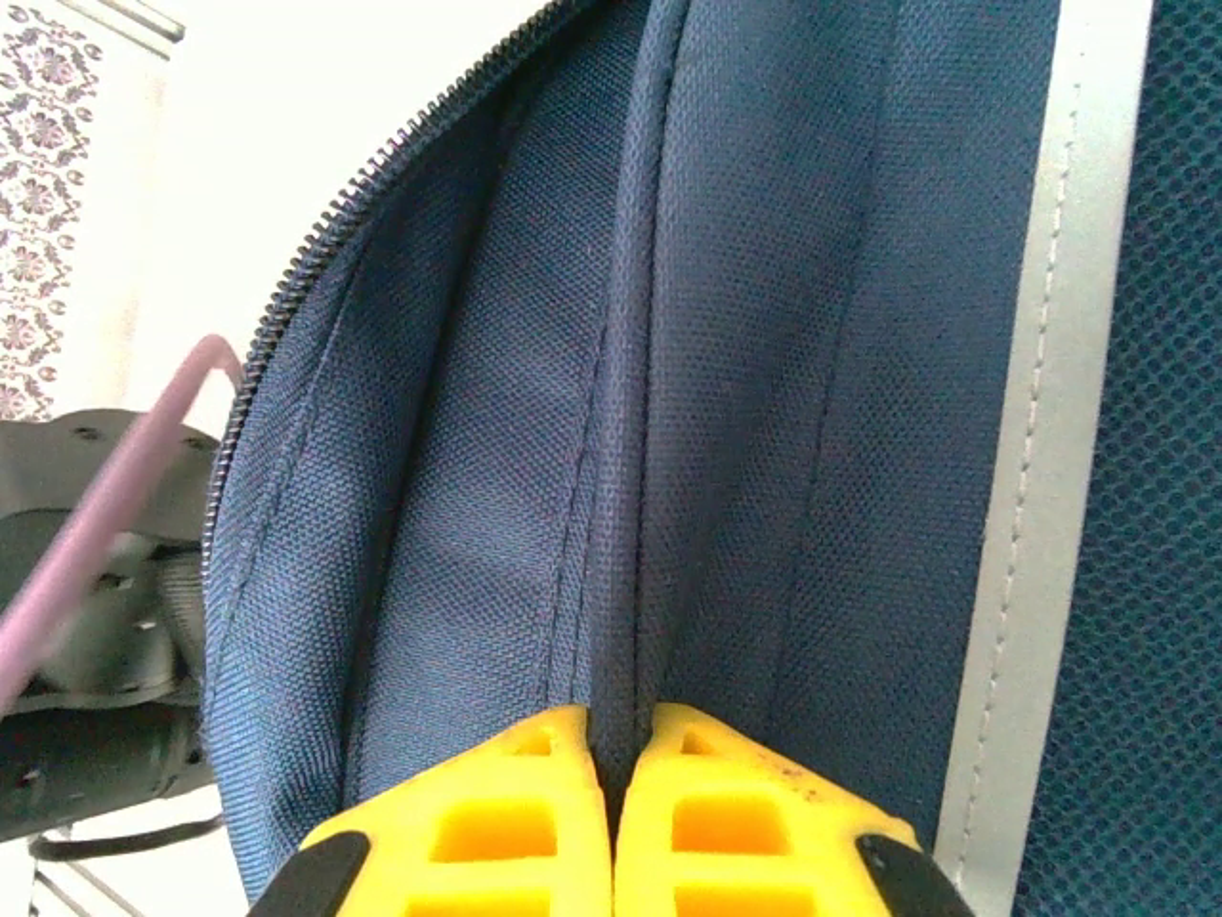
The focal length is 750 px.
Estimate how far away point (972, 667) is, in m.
0.105
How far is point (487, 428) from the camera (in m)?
0.106
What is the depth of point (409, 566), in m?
0.107
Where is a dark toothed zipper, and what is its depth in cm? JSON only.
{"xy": [401, 151], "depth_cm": 8.8}
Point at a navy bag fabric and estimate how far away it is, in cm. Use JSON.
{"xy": [621, 428], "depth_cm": 8.0}
